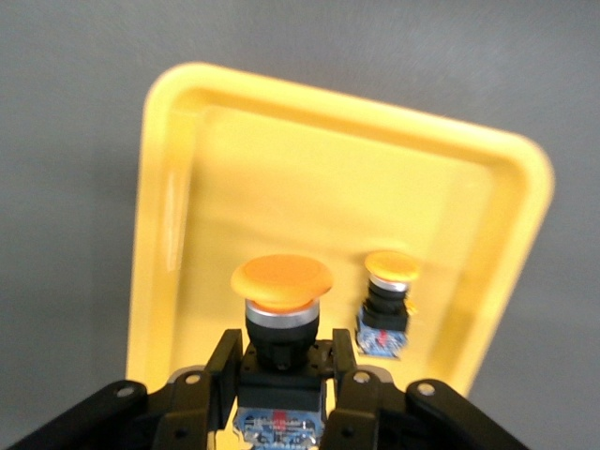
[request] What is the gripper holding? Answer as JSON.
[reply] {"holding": "a push button with an orange cap"}
[request] Quick one: depth of point [467, 16]? A rough figure will do. Say it as you would aloud.
[reply] Twenty-three centimetres
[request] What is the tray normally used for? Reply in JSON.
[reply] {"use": "holding or carrying items"}
[request] Distance of point [500, 411] from the lens? A rough figure will do. Say it as you would aloud.
[reply] Thirty-two centimetres
[request] What depth does the camera see the yellow button near [281, 307] at? A rough figure will do. Say it as you would aloud.
[reply] Thirteen centimetres
[request] How far does the camera sit from point [366, 419]? A rough figure will do. Say it as you would aloud.
[reply] Nine centimetres
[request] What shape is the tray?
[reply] Rectangular with rounded corners
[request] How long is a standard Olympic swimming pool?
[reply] An Olympic swimming pool is 50 metres long.
